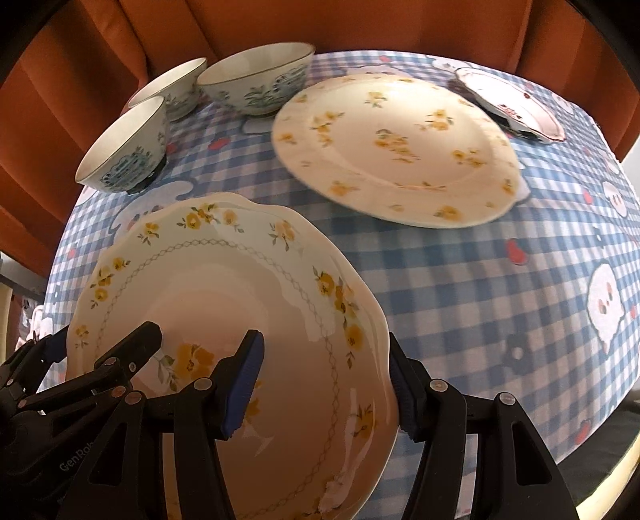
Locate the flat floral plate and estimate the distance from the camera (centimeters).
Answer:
[396,148], 17.8 centimeters

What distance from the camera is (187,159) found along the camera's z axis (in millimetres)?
217

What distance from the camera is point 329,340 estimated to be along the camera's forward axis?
110mm

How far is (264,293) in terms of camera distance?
0.129 m

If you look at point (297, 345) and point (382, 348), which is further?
point (297, 345)

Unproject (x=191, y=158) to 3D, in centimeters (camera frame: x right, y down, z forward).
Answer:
(-13.5, -12.4, 21.6)

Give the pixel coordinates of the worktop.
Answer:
(460, 288)

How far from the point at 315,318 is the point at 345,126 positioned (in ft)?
0.555

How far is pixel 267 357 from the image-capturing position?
4.75 inches

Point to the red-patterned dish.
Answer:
[516,106]

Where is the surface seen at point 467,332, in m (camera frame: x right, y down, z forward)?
(0.091, 0.035, 0.128)

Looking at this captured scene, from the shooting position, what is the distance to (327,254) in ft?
0.355

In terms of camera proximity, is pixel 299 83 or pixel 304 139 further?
pixel 299 83

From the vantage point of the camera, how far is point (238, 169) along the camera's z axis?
197 mm

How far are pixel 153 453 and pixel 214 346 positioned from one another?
78 mm

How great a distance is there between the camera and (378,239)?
0.157 metres

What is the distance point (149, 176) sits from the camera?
0.194 m

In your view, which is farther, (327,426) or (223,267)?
(223,267)

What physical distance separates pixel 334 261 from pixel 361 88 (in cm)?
20.0

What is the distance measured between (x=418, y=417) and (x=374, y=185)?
0.388ft
